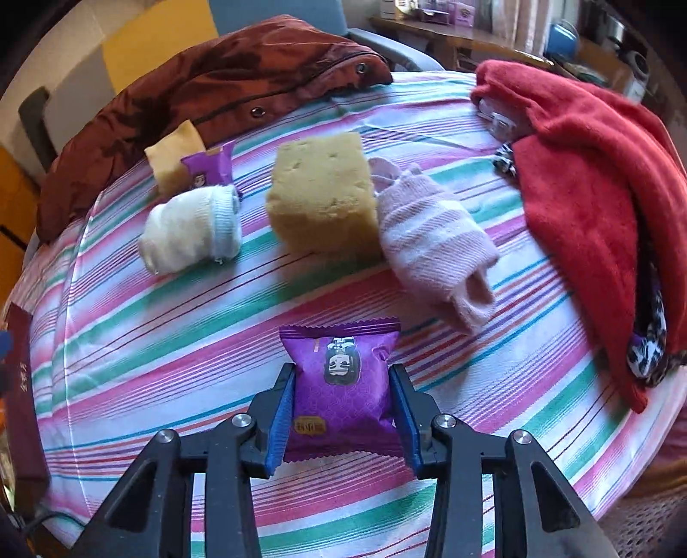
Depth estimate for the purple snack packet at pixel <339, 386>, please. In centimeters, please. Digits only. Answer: 9.7
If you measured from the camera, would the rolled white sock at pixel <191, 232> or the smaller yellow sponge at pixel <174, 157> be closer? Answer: rolled white sock
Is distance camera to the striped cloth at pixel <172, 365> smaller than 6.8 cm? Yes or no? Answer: No
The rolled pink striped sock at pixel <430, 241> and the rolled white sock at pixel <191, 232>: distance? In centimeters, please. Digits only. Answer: 13.5
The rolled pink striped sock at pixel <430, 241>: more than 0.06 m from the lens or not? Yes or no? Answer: Yes
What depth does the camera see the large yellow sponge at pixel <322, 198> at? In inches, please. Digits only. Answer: 4.9
